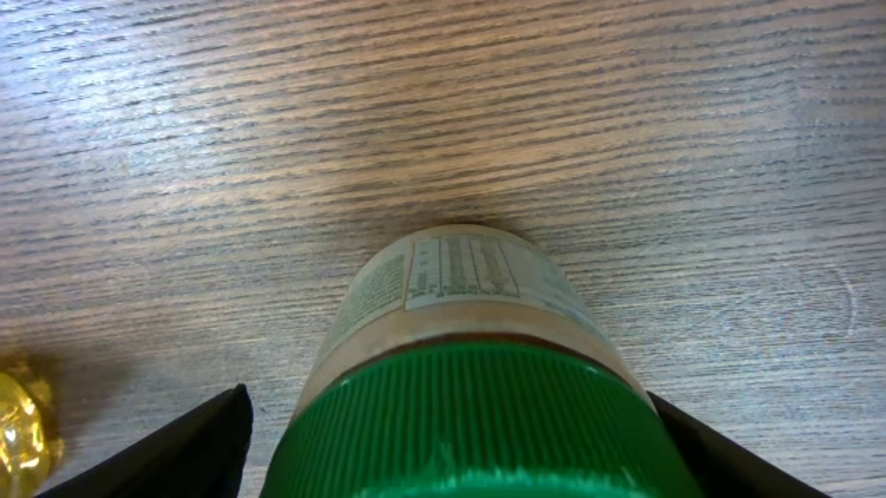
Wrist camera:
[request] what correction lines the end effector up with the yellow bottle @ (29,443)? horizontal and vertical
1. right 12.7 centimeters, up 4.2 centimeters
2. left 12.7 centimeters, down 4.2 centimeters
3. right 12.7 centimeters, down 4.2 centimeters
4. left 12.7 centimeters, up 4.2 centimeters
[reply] 2
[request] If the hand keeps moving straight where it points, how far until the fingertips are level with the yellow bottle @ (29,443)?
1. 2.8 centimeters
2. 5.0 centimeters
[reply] 1
